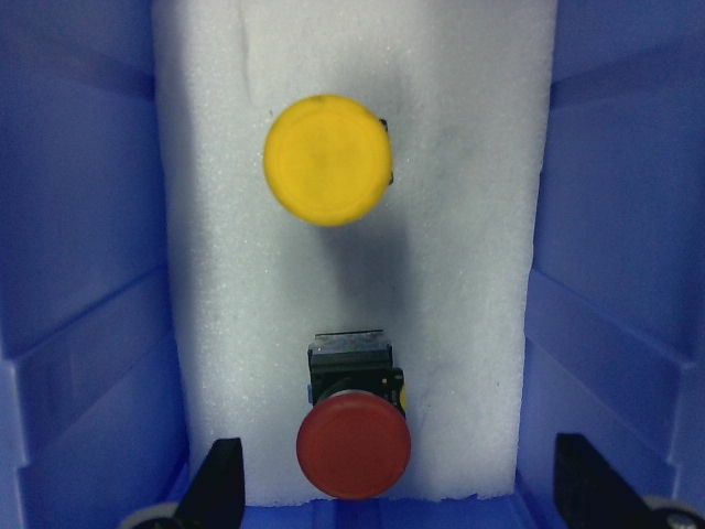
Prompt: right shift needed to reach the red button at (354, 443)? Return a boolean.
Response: False

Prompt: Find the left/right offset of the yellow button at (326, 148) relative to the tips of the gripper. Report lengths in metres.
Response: left: 0.021

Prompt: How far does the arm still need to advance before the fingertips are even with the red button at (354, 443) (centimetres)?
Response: 0.7

